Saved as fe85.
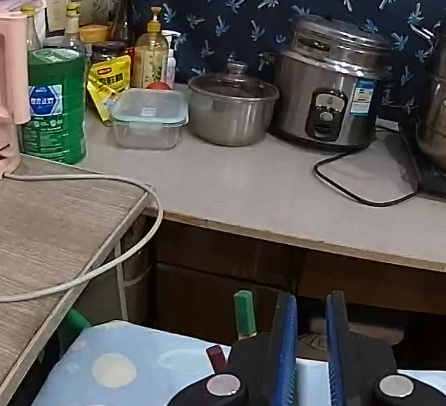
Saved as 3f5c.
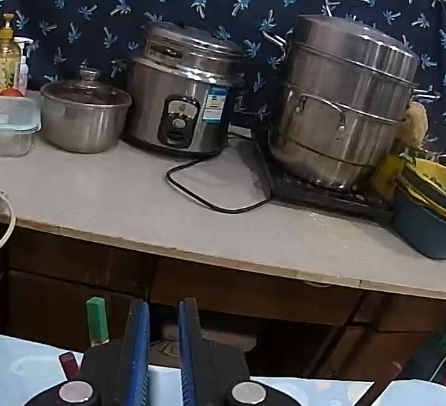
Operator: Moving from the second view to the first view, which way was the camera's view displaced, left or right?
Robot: Left.
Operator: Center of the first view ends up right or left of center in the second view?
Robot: Left.
